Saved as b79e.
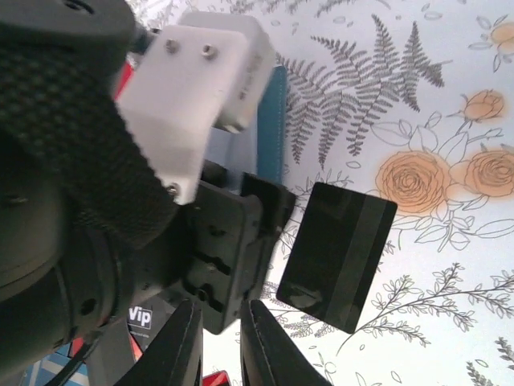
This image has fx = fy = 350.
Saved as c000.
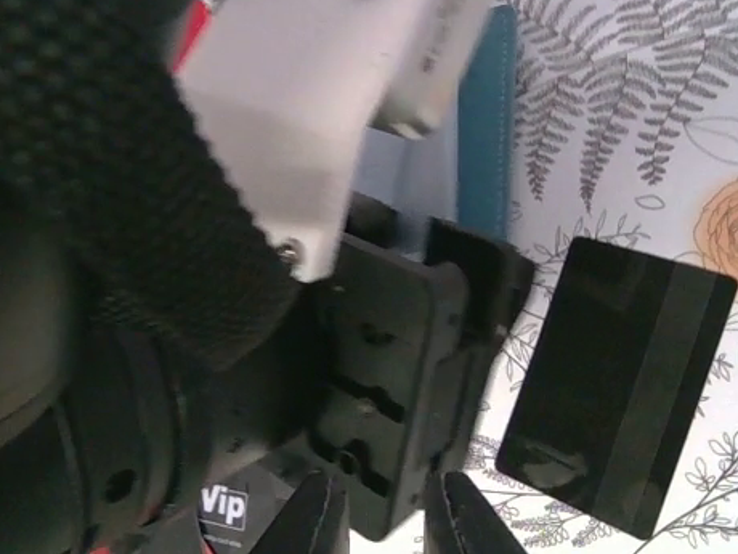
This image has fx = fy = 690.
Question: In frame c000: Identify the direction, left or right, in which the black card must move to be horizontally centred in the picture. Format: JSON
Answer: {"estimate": "left"}

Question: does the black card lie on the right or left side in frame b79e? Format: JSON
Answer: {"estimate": "right"}

